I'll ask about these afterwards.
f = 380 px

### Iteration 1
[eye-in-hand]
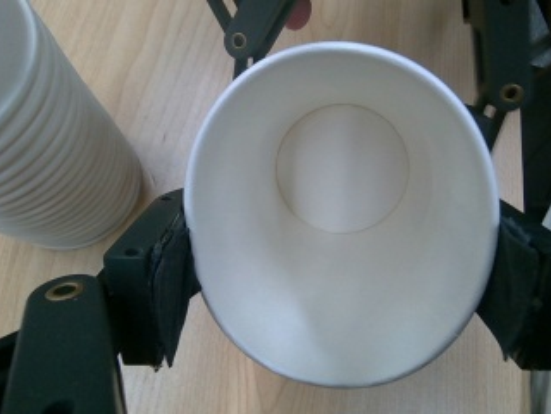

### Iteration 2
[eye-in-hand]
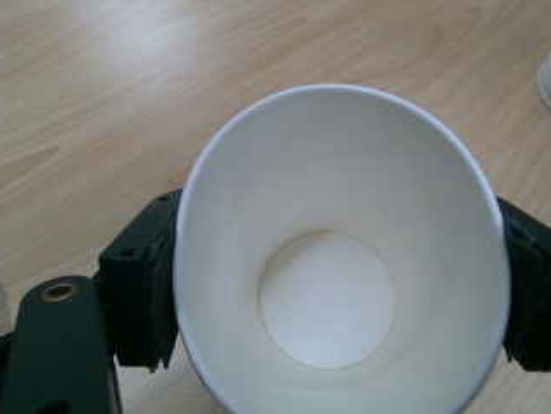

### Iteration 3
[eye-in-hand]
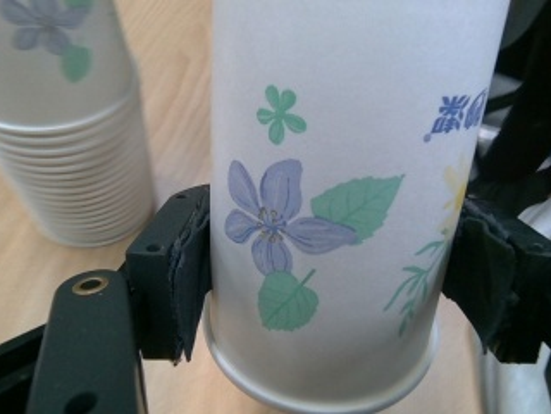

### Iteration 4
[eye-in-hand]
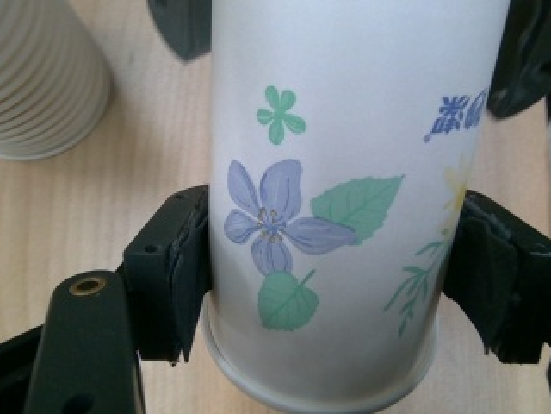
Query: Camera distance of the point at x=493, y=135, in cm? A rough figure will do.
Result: 18cm
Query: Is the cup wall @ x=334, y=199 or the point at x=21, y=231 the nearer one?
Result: the cup wall @ x=334, y=199
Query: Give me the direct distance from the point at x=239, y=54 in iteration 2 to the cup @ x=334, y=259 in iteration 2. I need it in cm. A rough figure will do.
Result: 15cm
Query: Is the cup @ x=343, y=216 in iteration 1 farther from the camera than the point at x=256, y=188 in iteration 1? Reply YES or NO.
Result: YES
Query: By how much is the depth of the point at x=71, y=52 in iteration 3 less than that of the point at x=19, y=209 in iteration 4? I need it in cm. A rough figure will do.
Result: 4cm
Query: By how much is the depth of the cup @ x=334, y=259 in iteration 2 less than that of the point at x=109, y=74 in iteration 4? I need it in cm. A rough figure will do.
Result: 4cm
